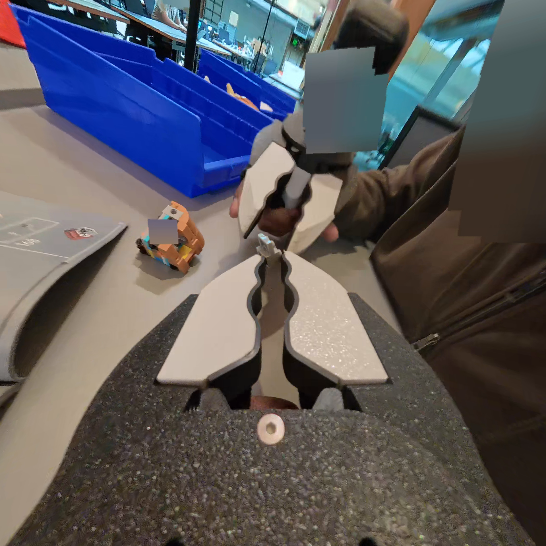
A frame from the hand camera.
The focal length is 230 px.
Need depth of the surface at (53,299) from the camera. (in mm) Return JSON. Answer: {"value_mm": 163}
Give me the depth of the surface at (275,474). (in mm) Return JSON. Answer: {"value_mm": 43}
I need the actual distance from the surface at (53,299) to the surface at (37,410), not the on-screen one. (in mm) Return JSON. Answer: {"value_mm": 74}
depth of the surface at (164,263)
(in mm) Return JSON. Answer: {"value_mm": 220}
